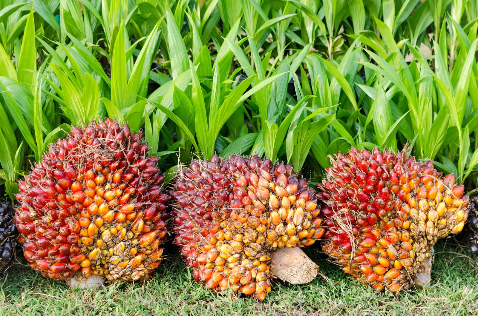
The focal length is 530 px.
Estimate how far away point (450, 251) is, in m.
1.564
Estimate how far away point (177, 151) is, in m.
1.597
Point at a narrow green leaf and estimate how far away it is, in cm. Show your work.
Pixel: (119, 71)
Edges: (119, 109), (121, 23)
Span in pixels = sqrt((121 - 119)**2 + (109 - 23)**2) = 86 px
Physical span ~ 24.0 cm
Distance from the camera = focal length * physical span / span in pixels = 530 * 24.0 / 86 = 147.9 cm
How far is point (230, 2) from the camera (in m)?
1.817
